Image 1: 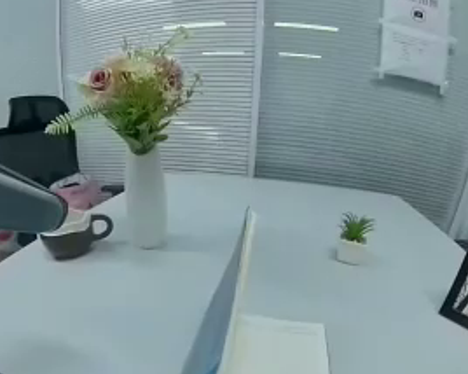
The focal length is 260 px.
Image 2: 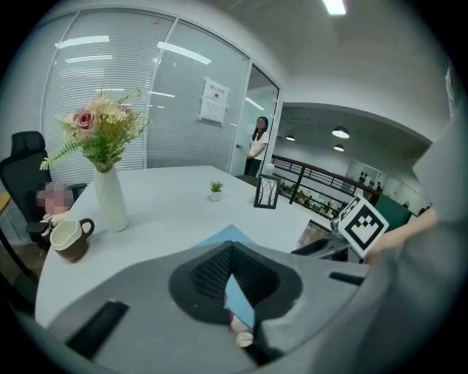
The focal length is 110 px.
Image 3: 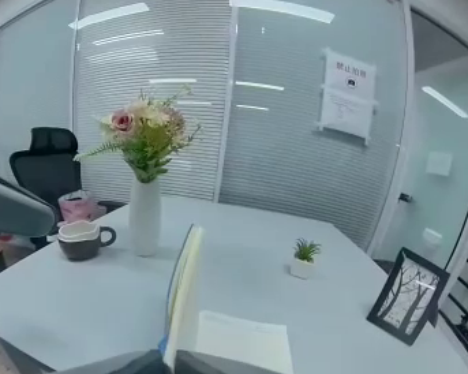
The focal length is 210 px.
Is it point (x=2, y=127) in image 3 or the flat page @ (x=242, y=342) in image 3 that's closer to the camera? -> The flat page @ (x=242, y=342) in image 3 is nearer the lens.
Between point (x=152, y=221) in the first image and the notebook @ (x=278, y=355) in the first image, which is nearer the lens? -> It looks like the notebook @ (x=278, y=355) in the first image is nearer.
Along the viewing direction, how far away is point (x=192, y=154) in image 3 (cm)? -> About 126.5 cm.
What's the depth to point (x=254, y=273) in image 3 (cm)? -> The depth is 44.2 cm.
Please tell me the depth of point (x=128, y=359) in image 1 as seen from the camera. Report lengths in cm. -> About 22.1 cm.
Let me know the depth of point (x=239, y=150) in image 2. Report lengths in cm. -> 229.3 cm from the camera.
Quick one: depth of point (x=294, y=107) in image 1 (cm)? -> The depth is 120.7 cm.
